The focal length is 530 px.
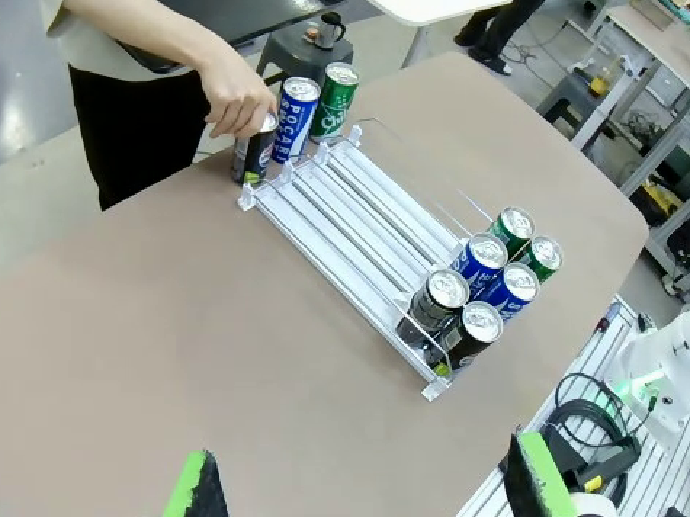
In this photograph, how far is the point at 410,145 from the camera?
0.90 meters

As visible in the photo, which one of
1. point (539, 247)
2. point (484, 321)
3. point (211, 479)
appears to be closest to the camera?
point (211, 479)

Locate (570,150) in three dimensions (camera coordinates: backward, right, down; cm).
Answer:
(-105.5, 48.6, -23.8)

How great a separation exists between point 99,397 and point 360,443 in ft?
1.02

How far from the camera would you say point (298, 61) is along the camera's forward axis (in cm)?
175.7

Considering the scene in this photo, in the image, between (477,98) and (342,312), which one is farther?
(477,98)

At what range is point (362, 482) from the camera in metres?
0.57

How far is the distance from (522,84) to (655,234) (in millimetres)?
1161

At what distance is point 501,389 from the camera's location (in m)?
0.69

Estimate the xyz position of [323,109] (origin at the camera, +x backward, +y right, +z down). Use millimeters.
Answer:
(-780, -32, -227)

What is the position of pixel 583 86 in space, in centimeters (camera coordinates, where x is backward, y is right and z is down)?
(-226.9, 114.3, -83.8)

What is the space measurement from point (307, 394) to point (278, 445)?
7.3cm

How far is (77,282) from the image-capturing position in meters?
0.60

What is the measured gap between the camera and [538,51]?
3.16m

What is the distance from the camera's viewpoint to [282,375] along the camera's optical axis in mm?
615

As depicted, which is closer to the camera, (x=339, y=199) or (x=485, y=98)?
(x=339, y=199)

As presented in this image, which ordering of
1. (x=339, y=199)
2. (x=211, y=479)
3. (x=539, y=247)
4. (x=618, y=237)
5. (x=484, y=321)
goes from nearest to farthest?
(x=211, y=479) → (x=484, y=321) → (x=539, y=247) → (x=339, y=199) → (x=618, y=237)

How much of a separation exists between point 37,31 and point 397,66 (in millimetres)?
1839

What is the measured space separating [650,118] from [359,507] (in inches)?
132.07

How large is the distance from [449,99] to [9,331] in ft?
2.86

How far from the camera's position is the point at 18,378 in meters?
0.52

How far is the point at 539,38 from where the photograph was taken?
3.29 metres
